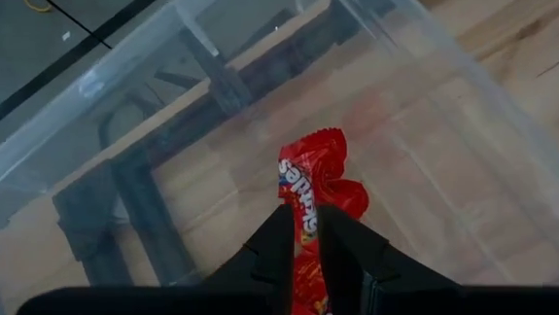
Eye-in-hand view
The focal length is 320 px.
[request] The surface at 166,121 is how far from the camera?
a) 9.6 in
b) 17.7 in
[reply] a
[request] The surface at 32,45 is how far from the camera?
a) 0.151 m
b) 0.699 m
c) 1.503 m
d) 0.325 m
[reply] c
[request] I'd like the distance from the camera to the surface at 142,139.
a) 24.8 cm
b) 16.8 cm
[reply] a
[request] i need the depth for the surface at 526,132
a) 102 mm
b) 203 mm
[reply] b
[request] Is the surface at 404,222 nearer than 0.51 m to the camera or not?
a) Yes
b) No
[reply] a
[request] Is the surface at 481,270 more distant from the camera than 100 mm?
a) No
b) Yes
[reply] b
